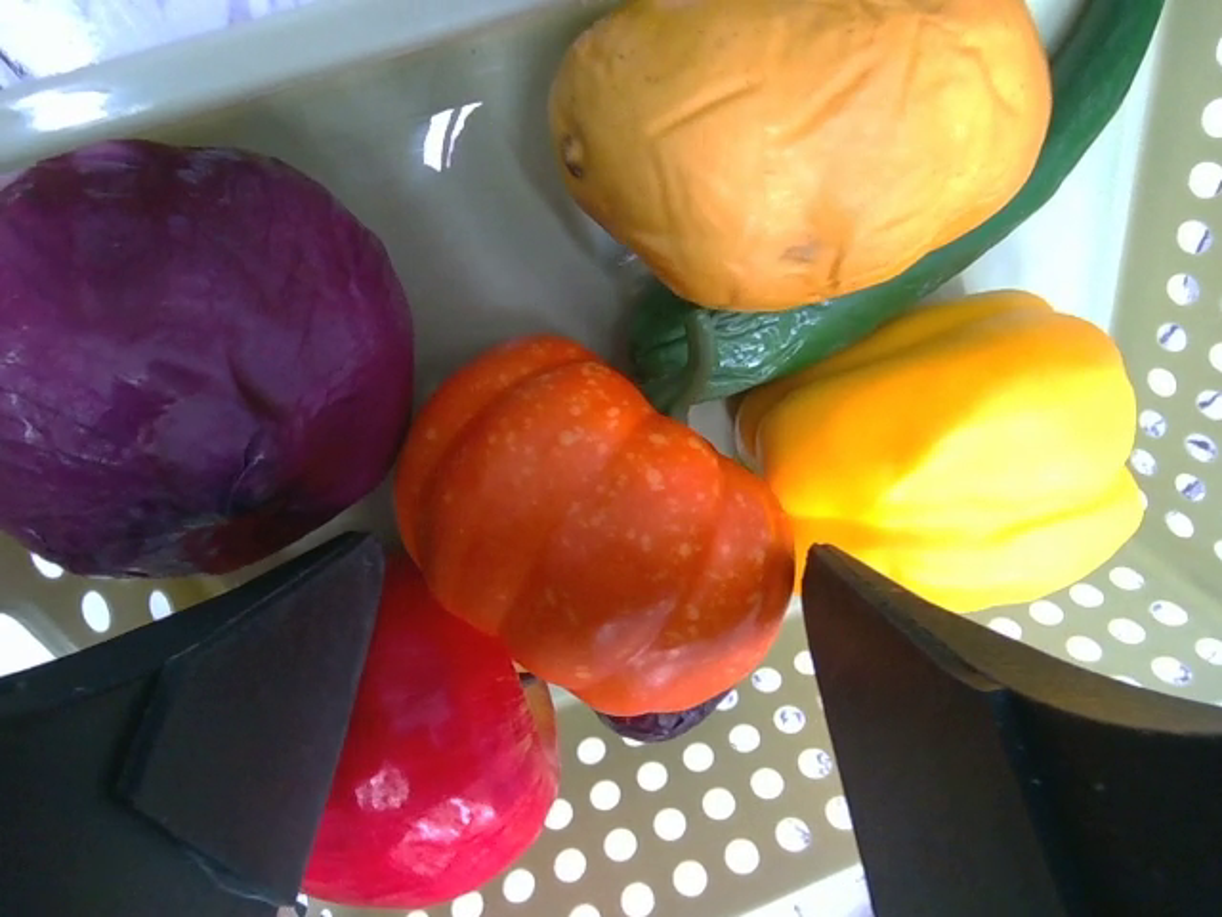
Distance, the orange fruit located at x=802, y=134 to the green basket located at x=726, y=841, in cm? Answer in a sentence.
distance from the orange fruit located at x=802, y=134 to the green basket located at x=726, y=841 is roughly 18.0 cm
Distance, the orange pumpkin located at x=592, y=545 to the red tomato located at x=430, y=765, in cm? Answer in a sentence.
distance from the orange pumpkin located at x=592, y=545 to the red tomato located at x=430, y=765 is roughly 5.8 cm
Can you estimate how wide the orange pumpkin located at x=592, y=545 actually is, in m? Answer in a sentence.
The physical width of the orange pumpkin located at x=592, y=545 comes out to 0.049 m.
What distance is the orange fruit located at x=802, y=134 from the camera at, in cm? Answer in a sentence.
The range from the camera to the orange fruit located at x=802, y=134 is 11.0 cm.
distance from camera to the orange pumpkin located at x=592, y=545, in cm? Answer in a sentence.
In this image, the depth of the orange pumpkin located at x=592, y=545 is roughly 12.0 cm.
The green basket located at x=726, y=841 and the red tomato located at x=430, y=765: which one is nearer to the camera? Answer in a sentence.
Between the green basket located at x=726, y=841 and the red tomato located at x=430, y=765, the one that comes first in depth is the red tomato.
